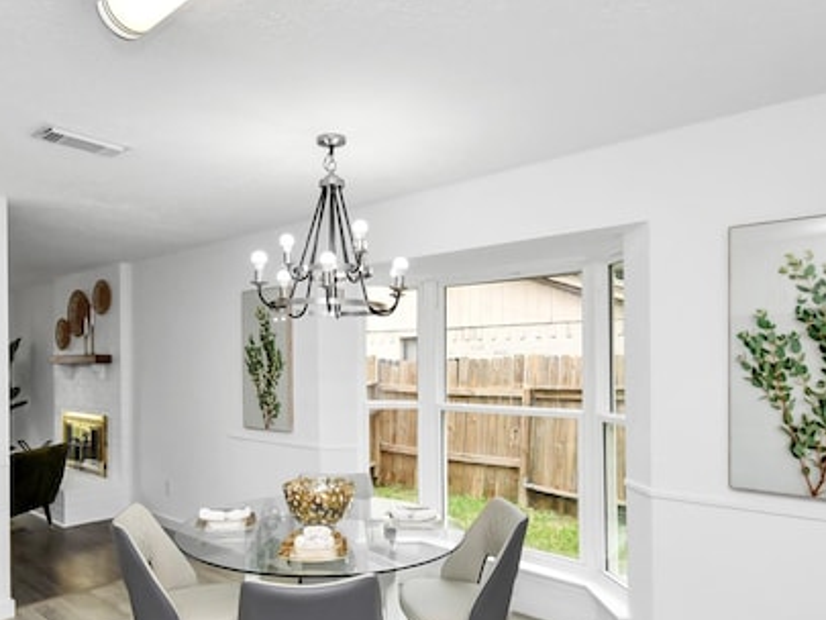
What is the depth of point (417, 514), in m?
2.799
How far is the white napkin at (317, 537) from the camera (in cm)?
238.7
